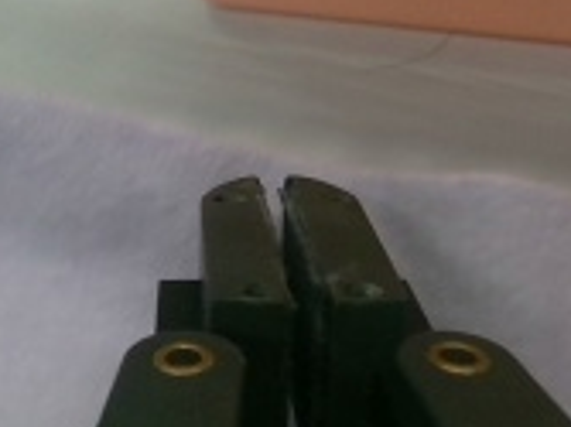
Distance of the surface at column 511, row 295 from the lens? Answer in a sentence.

I'd say 9.5 centimetres.

The surface at column 56, row 339 is how far from the camera? Tell me briefly.

Depth: 9.8 centimetres.

closer one? the surface at column 121, row 5 / the surface at column 25, row 394
Tell me briefly.

The surface at column 25, row 394.

